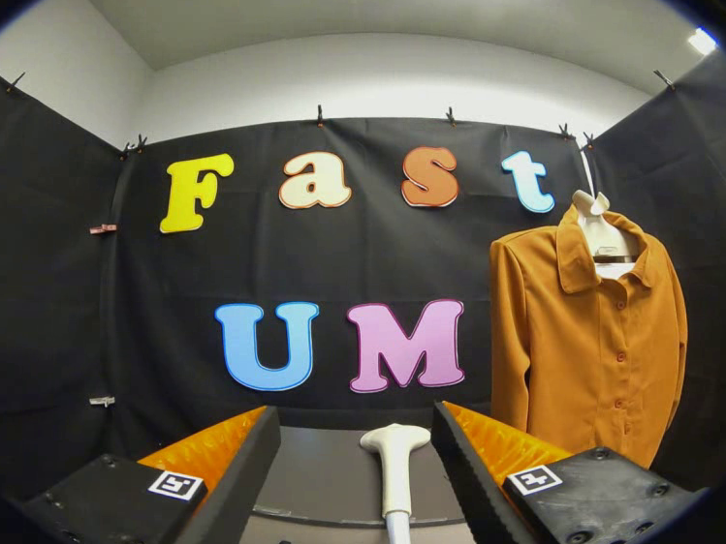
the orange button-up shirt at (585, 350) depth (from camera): 15 in.
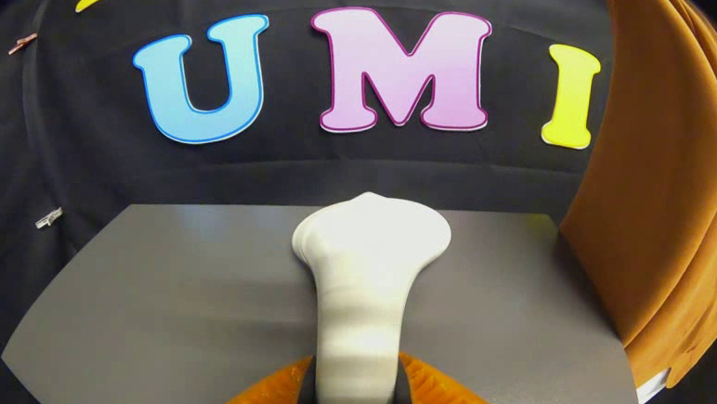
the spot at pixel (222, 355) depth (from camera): 6 in.
